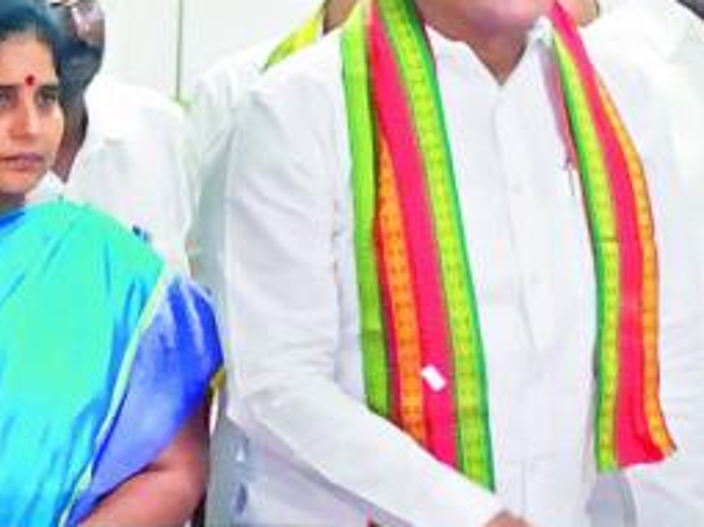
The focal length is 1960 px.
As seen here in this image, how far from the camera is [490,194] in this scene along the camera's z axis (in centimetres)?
223

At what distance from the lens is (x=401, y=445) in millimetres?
2110

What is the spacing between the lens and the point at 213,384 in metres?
2.32

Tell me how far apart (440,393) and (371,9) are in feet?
1.48

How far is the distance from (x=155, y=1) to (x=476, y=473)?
12.4 ft

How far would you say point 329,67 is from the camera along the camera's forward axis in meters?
2.22

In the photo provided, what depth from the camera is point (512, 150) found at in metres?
2.24

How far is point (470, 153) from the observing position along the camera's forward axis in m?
2.22

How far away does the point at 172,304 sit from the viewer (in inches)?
90.3

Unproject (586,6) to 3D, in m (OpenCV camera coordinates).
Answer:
(0.32, -0.35, 2.71)

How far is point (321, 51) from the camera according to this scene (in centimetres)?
224

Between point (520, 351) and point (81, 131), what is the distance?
1077 mm

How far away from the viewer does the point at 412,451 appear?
6.91 ft

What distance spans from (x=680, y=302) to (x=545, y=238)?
0.18 m

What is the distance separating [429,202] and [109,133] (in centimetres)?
109

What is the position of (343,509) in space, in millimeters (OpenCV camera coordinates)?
(-10, 288, 2285)

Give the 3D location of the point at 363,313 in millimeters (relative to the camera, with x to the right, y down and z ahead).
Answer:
(12, 55, 2166)

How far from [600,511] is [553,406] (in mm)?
165
